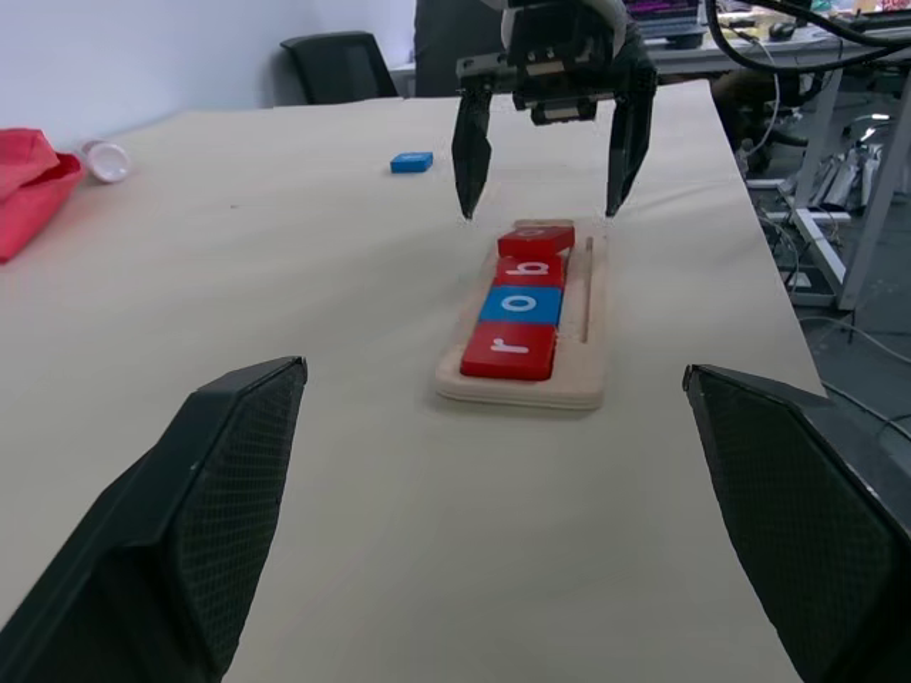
**Imagine sliding the blue block at (510, 305) to where the red block at (504, 349) is: how far left/right, up/down and forward/back does it go, by the camera's axes? Report lengths in cm. Positive means right and up and forward. Format: JSON**
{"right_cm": -0.5, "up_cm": -1.8, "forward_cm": -2.8}

**The gripper's maximum opening is 2 centimetres. Is the red block at (504, 349) too wide to go between the fingers? Format: JSON**
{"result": true}

